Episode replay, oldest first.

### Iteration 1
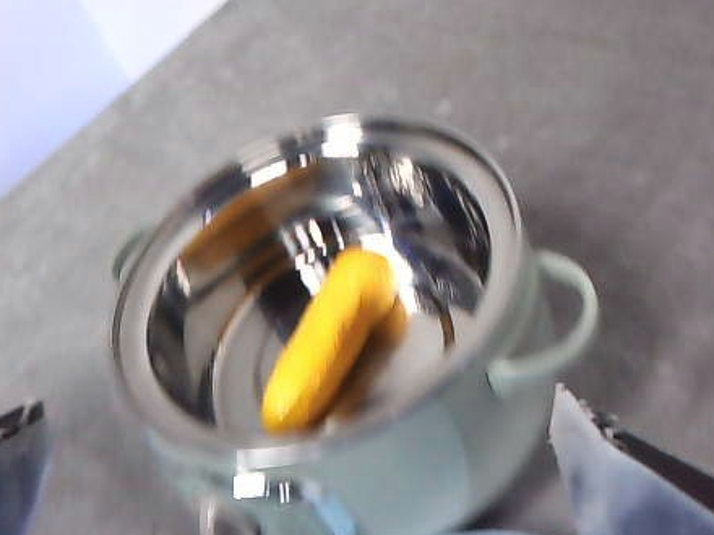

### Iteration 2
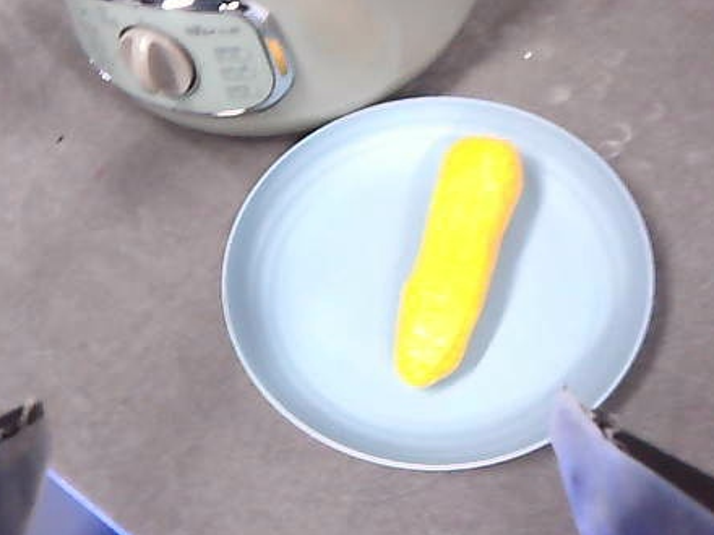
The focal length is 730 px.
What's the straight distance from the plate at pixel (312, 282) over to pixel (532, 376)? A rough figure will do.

~116 mm

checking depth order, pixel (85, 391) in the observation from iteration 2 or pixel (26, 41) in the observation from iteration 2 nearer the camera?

Pixel (85, 391) in the observation from iteration 2, by the look of it.

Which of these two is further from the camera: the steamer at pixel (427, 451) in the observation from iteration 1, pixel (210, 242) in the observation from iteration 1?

Pixel (210, 242) in the observation from iteration 1 is farther.

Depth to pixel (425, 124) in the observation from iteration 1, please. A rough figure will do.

It's roughly 435 mm from the lens.

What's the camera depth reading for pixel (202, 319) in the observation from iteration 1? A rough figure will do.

Approximately 452 mm.

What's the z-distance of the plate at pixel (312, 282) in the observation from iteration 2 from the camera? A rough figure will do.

It's roughly 372 mm from the lens.

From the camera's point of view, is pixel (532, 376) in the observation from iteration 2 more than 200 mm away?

yes

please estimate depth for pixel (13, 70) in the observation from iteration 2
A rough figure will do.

487 mm or so.

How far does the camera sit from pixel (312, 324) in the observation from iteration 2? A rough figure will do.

It's roughly 361 mm from the lens.

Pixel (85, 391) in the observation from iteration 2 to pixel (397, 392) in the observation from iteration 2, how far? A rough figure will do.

It's about 160 mm.

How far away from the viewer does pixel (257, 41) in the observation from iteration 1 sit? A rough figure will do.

Looks like 867 mm.

